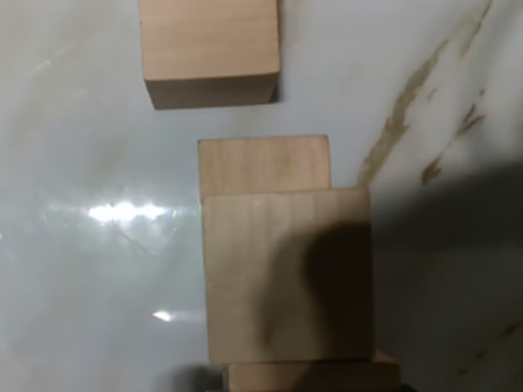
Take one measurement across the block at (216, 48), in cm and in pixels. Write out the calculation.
Physical size ≈ 5.0 cm
Opposite edges: (141, 48), (278, 48)
Apparent size = 278 - 141 = 137 px
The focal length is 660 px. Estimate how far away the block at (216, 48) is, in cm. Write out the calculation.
Depth = focal length · physical size / apparent size = 660 · 5.0 / 137 = 24.1 cm
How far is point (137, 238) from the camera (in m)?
0.288
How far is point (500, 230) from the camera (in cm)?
28.5
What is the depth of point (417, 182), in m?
0.286
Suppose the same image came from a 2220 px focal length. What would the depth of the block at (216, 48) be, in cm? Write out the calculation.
Depth = focal length · physical size / apparent size = 2220 · 5.0 / 137 = 81.0 cm
